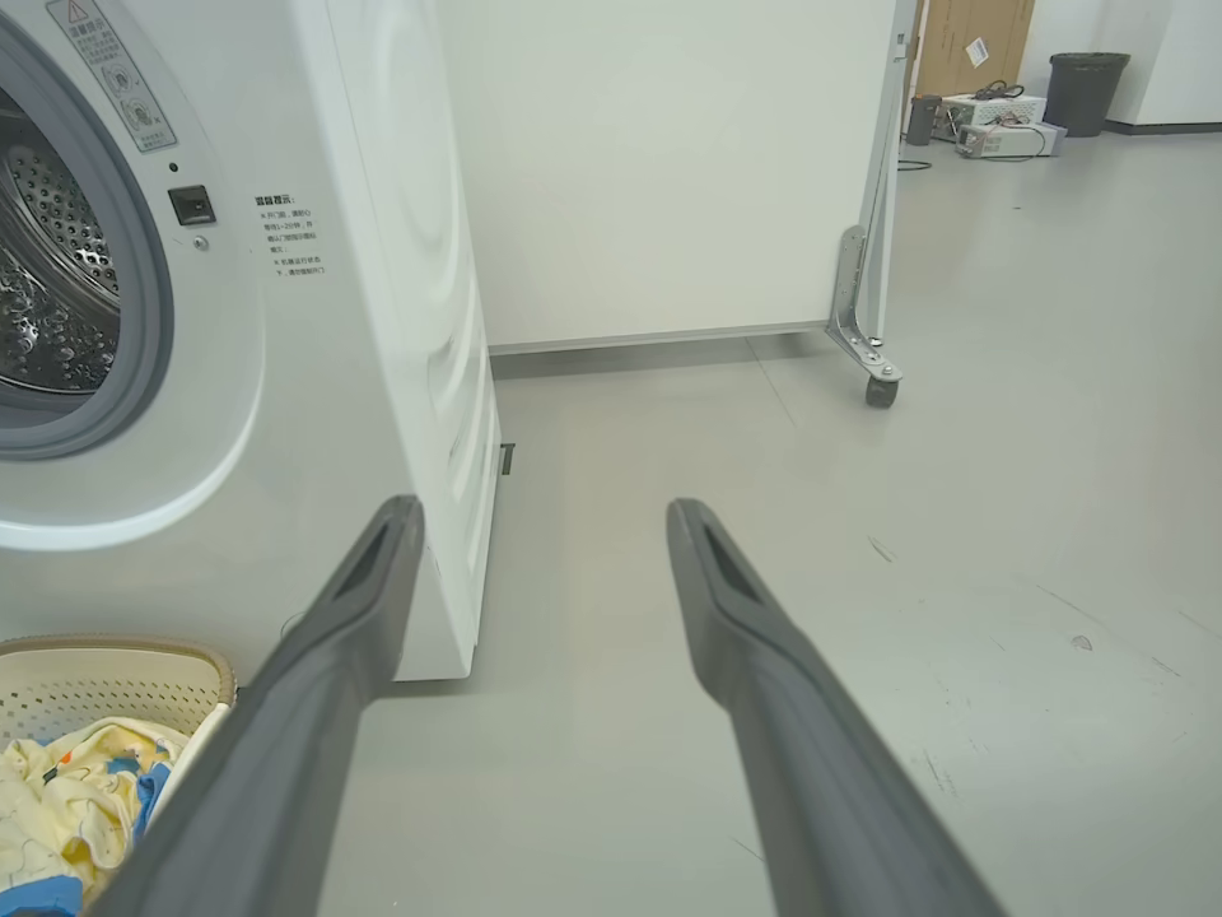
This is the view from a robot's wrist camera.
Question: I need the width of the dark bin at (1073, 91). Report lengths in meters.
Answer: 0.24 m

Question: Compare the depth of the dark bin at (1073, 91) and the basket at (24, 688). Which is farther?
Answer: the dark bin

